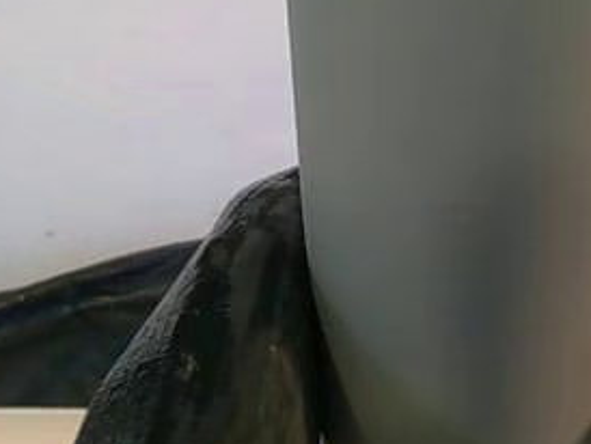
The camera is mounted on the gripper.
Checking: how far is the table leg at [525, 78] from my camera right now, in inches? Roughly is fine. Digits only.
2
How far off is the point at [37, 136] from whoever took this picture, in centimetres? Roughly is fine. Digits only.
62
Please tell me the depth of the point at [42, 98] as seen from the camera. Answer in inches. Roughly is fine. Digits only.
24
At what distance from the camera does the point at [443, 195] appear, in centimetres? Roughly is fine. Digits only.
6
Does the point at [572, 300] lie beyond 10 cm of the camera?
No
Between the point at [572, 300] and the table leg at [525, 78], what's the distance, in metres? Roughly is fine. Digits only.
0.02
